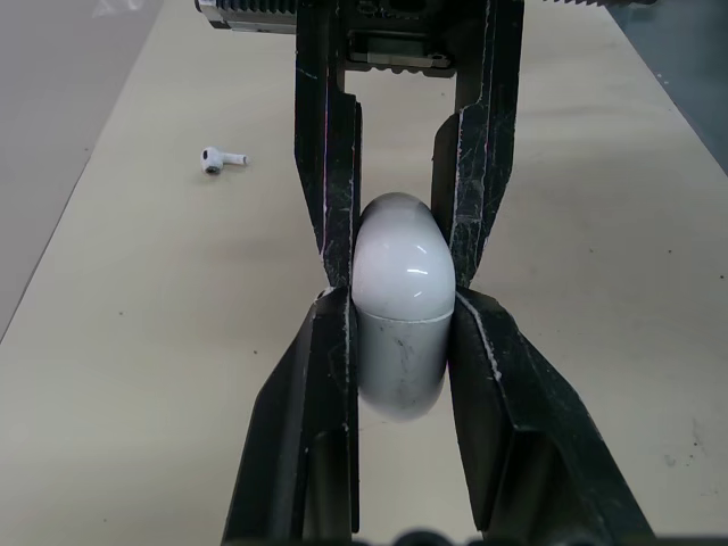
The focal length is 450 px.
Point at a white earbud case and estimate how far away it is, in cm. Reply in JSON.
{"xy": [396, 363], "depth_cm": 8.1}
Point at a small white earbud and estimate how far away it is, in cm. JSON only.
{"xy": [222, 158], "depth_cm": 28.0}
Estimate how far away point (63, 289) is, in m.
0.244
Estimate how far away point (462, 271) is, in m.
0.098
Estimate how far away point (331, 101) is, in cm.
9.7
